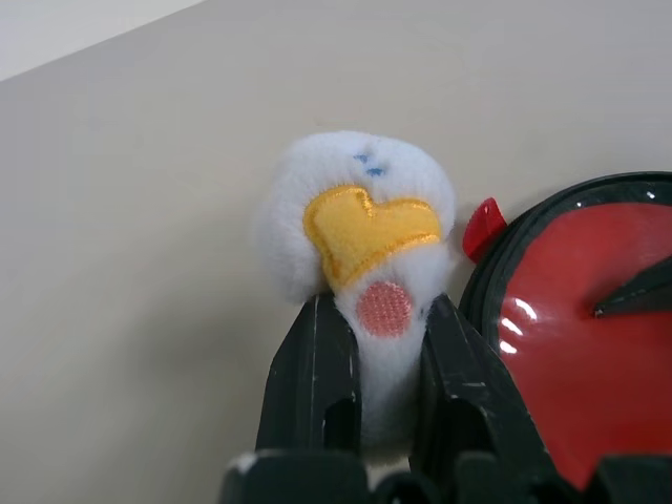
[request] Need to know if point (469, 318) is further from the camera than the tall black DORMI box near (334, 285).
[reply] not in this picture
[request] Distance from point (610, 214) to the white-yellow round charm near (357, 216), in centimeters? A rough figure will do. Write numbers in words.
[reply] fifteen centimetres
